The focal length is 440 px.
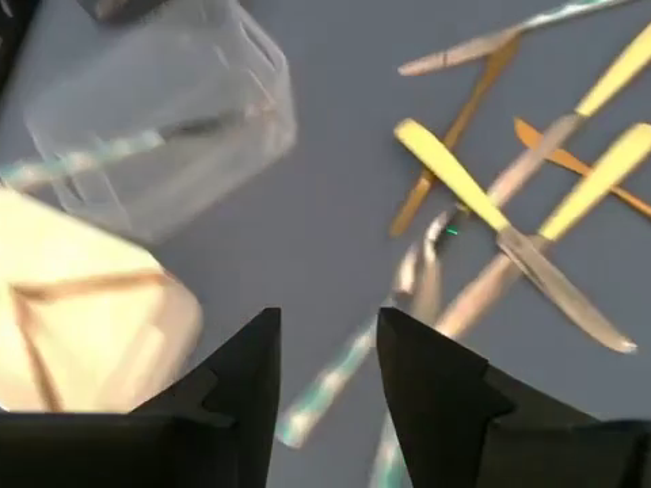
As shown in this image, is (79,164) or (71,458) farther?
(79,164)

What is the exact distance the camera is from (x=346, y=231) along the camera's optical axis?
348mm

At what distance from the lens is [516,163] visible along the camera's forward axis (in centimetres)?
34.7

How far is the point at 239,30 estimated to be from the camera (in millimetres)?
366

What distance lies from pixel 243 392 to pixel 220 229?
315 mm

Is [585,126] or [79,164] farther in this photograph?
[585,126]

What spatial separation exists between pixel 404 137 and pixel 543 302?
15.6 cm

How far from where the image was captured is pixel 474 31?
0.396m

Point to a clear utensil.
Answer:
(327,387)

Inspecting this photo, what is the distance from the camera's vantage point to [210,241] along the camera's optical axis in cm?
36.3

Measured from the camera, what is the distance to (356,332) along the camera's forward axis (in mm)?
319

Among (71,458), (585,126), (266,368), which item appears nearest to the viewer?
(71,458)

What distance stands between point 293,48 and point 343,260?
223 mm

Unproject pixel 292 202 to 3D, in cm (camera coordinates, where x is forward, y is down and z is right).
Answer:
(36.5, -3.4, -2.8)

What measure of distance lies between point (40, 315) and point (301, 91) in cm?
30.6

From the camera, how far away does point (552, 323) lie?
303 mm

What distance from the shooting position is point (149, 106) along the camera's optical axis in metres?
0.412

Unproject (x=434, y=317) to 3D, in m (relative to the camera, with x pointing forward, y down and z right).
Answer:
(0.315, 0.052, 0.076)
